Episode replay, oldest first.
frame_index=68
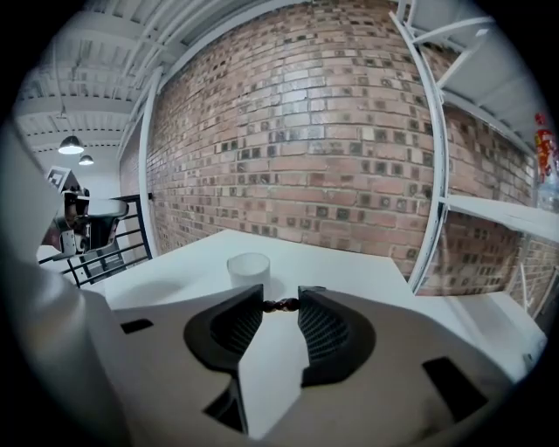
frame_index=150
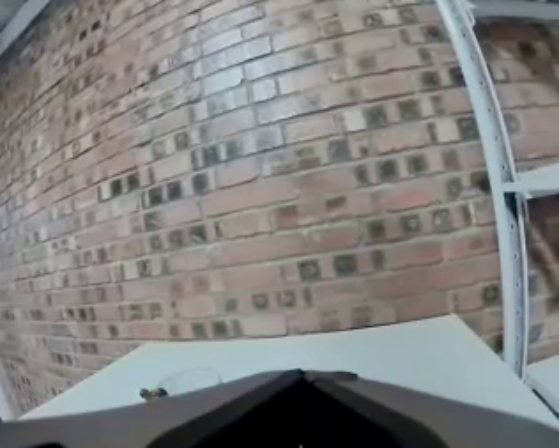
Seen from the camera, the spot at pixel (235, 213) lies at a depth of 62.2 centimeters.
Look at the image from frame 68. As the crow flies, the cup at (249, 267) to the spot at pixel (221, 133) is 72.9 centimeters.
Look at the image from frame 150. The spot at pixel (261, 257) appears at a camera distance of 60.6 centimeters.
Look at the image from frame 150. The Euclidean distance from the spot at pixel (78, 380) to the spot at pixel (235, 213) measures 95.9 centimeters.
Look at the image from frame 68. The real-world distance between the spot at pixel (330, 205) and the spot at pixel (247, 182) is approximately 39.4 centimeters.
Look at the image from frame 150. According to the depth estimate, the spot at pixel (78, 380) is 82.6 centimeters from the camera.
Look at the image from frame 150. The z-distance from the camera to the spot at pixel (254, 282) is 61.2 centimeters.
